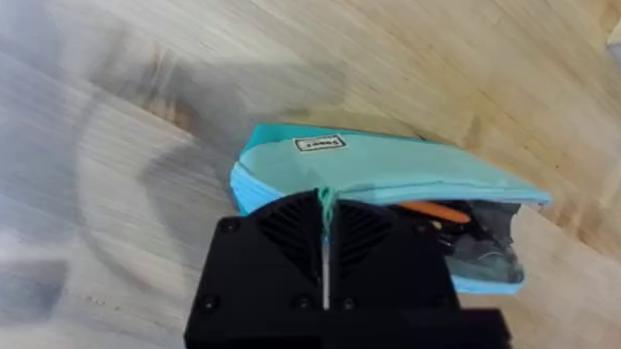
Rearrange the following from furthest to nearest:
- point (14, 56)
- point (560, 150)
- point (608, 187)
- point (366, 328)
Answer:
point (608, 187) > point (560, 150) > point (14, 56) > point (366, 328)

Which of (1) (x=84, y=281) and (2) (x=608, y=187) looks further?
(2) (x=608, y=187)

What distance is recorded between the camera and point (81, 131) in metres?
0.26

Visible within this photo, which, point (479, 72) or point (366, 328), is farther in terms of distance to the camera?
point (479, 72)

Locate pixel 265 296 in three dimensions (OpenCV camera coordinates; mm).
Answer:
(-13, 36, 115)

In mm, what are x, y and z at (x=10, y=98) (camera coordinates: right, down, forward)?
(-189, -48, 249)

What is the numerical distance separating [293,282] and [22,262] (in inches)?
9.46

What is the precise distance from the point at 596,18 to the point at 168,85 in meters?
0.40

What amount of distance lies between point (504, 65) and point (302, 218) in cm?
28.4

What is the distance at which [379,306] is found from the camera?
0.359 ft

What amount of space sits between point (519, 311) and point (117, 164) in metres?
0.41

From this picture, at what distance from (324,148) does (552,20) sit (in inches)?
11.03

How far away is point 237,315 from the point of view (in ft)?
0.36

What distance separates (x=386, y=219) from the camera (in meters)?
0.15

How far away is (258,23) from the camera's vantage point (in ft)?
0.93

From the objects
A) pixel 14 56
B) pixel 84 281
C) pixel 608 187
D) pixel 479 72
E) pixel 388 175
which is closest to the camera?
pixel 388 175

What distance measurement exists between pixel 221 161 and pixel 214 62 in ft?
0.23

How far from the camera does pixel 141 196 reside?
0.28 m

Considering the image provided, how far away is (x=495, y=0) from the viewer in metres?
0.33

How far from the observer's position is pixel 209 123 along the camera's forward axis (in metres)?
0.28

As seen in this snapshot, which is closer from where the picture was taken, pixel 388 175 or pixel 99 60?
pixel 388 175

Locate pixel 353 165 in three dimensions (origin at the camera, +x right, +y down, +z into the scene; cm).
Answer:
(2.5, -0.5, 22.5)

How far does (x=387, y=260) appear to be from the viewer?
12.7cm
